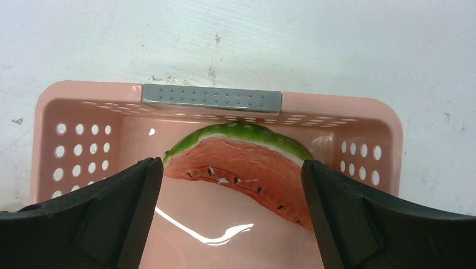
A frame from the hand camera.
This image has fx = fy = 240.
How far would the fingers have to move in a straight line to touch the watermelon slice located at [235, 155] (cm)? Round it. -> 3 cm
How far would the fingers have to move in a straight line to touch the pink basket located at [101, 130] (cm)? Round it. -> 12 cm
